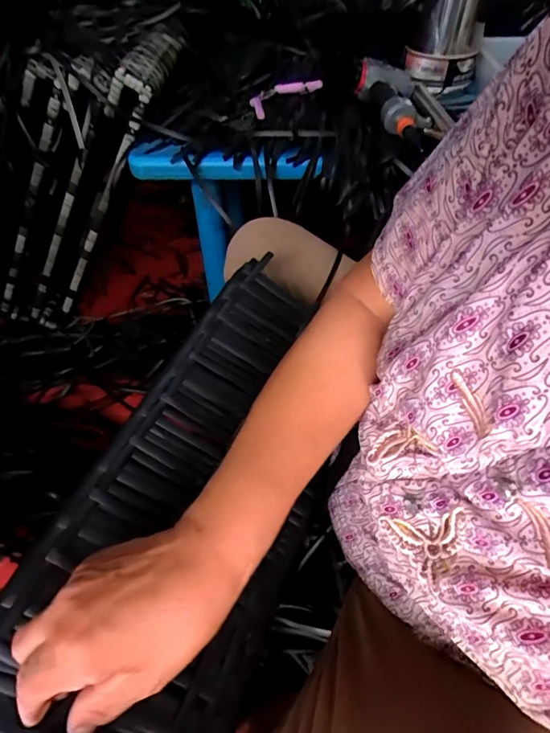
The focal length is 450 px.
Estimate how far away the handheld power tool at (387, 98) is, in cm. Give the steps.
Edge pixels: (360, 64), (421, 138)
True size across the line of sight ≈ 16.3 cm
Size in the image = √((421 − 360)² + (138 − 64)²) = 96 px
Distance = focal length × true size / size in the image = 450 × 16.3 / 96 = 76.4 cm
